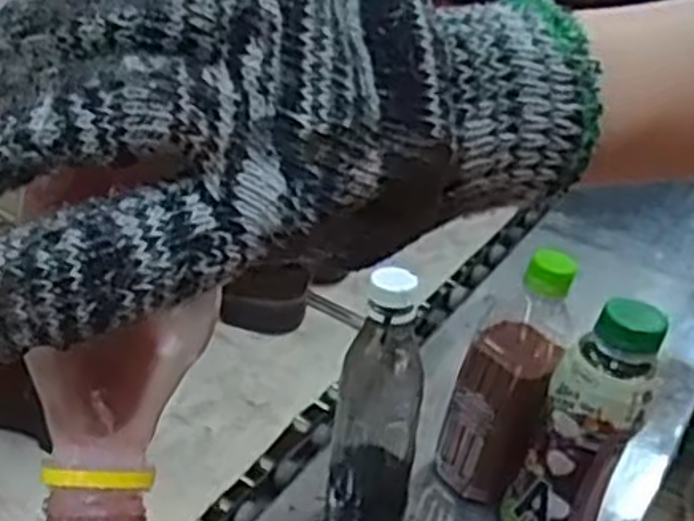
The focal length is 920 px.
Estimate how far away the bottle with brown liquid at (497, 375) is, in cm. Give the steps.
Edge pixels: (555, 248), (460, 498)
Real size ≈ 19.7 cm
Size in pixels = √((555 − 460)² + (498 − 248)²) = 267 px
Depth = focal length × real size / size in pixels = 920 × 19.7 / 267 = 67.9 cm
